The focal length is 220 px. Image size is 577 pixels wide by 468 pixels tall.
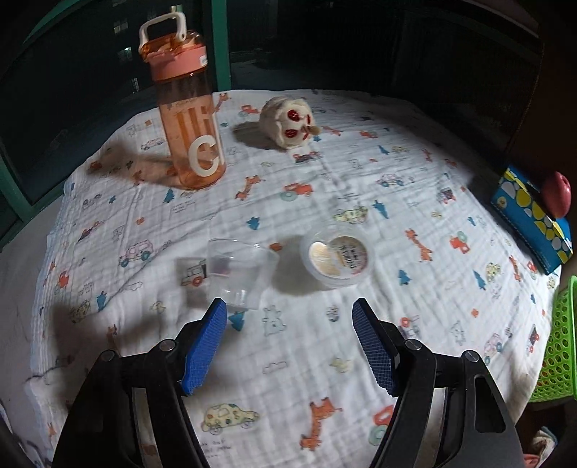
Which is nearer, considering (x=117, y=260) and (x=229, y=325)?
(x=229, y=325)

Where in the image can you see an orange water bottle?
[188,108]

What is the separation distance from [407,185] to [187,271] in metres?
0.330

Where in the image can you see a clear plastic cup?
(240,272)

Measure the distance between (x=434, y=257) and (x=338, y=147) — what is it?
9.62 inches

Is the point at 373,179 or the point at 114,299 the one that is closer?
the point at 114,299

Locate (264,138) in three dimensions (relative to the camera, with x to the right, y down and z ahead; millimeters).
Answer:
(-42, -190, 365)

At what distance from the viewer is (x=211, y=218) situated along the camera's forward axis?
0.256m

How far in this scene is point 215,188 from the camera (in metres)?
0.287

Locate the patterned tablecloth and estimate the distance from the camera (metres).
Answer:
[397, 288], 0.208 metres

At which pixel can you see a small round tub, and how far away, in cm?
[337,259], 20.3 cm

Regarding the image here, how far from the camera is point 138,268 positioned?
0.213 metres

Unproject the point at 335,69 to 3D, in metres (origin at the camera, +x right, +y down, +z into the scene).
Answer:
(0.132, -0.490, 0.466)

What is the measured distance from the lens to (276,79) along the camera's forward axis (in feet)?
1.435

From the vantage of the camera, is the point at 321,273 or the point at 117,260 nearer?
the point at 321,273

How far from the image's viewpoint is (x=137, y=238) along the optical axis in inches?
9.29

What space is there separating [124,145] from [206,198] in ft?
0.947

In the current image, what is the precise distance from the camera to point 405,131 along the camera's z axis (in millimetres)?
428

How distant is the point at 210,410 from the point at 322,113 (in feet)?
1.829

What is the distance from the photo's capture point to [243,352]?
0.563 feet

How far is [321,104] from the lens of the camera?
0.475 metres
